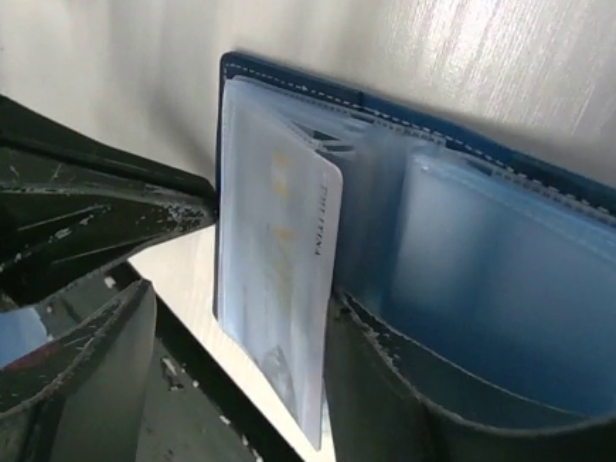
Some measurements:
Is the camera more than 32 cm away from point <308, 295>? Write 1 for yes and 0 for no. 0
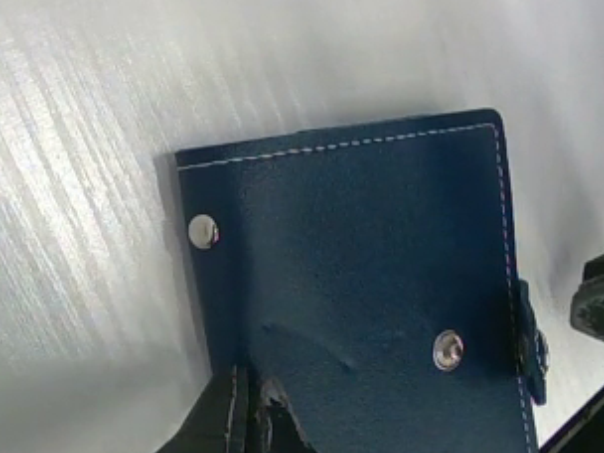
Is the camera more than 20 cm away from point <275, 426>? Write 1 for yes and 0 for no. 0
